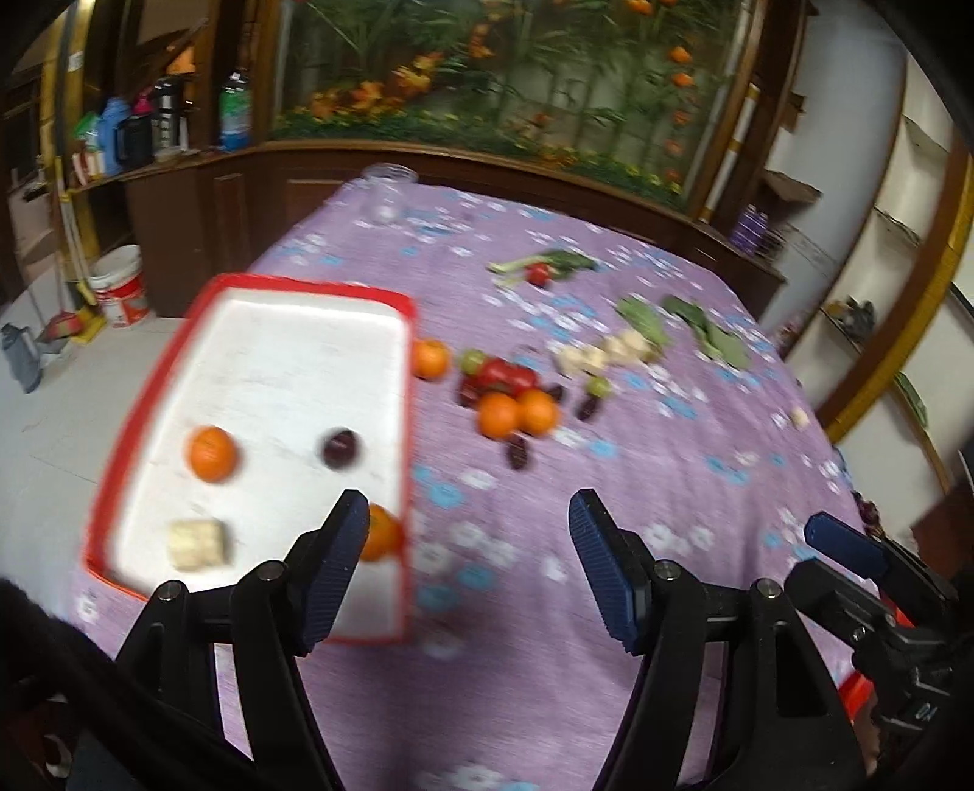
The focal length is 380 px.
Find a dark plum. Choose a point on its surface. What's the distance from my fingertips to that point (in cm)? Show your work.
Where the fingertips would meet: at (467, 496), depth ≈ 13.1 cm
Dark plum: at (340, 449), depth ≈ 22.9 cm
Forward = object depth − fingertip depth = 22.9 − 13.1 = 9.8 cm
Right of the fingertips ≈ -8.1 cm
Down from the fingertips ≈ -0.3 cm
Distance = √(forward² + right² + down²) = √(9.8² + (-8.1)² + (-0.3)²) = 12.7 cm
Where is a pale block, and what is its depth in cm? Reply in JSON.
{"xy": [196, 544], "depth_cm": 15.6}
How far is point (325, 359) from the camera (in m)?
0.30
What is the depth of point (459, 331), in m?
0.37
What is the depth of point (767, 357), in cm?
51.8
